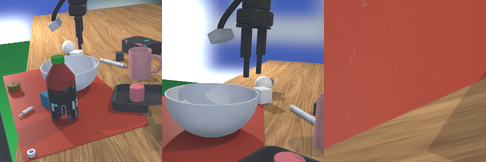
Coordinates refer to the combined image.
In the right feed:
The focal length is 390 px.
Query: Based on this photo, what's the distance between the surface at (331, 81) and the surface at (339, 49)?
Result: About 0.015m, straight-line.
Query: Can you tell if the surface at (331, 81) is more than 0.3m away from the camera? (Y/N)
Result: N
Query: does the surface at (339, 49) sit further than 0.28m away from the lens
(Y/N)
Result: N
